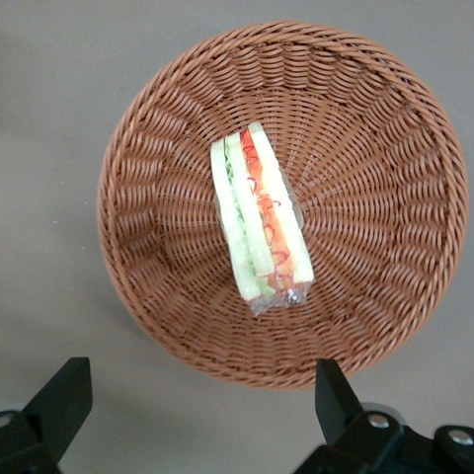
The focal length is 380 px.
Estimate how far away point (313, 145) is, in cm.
33.3
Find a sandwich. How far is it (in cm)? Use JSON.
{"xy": [260, 221], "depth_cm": 25.7}
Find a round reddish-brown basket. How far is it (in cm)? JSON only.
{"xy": [389, 197], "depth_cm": 34.0}
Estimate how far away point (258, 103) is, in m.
0.33
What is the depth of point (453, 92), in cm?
33.7
